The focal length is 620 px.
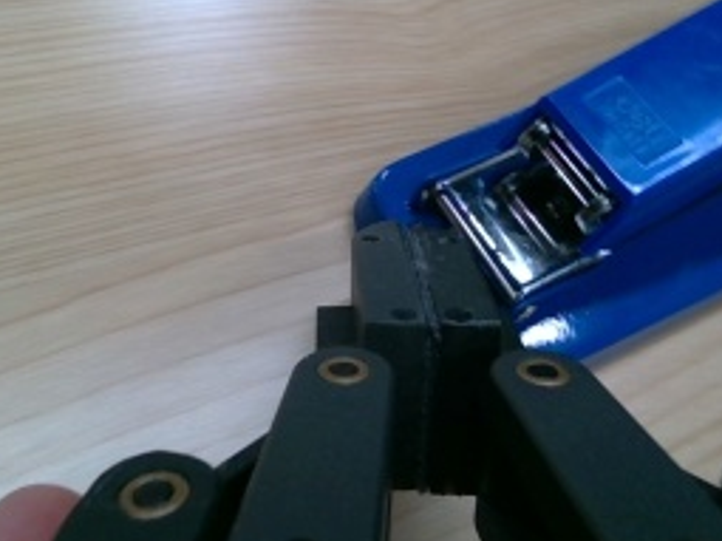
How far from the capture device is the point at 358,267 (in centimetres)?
8.6

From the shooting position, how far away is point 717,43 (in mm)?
107

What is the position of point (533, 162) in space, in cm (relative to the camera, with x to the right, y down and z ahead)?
(3.2, -2.0, 11.4)

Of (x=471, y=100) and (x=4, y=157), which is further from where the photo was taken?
(x=471, y=100)

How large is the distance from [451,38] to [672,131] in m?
0.070

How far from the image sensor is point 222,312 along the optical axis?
0.107m

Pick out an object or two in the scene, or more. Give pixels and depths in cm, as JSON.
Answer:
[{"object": "blue stapler", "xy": [706, 140], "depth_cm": 10.0}]

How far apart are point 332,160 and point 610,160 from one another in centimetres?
5.4

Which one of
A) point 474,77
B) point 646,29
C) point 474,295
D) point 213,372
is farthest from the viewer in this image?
point 646,29

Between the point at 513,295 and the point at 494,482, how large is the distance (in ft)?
0.139

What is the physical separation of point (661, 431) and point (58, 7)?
0.500 ft

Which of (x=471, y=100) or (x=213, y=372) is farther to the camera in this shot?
(x=471, y=100)

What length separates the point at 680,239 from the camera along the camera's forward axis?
0.399ft

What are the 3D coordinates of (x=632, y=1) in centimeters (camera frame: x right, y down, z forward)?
(7.8, -7.8, 17.8)

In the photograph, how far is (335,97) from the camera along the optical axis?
137mm

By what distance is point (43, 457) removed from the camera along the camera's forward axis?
9.1 cm

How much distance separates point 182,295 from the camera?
0.107m

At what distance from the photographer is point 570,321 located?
11.1cm
